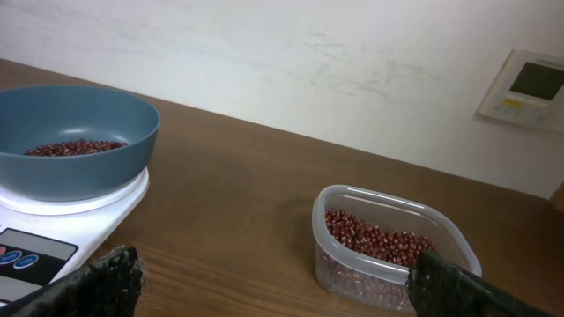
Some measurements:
> Compare point (301, 147) with the bowl at (75, 136): which one is closer to the camera?
The bowl at (75, 136) is closest.
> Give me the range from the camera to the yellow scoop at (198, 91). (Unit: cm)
I can't find the yellow scoop in this picture.
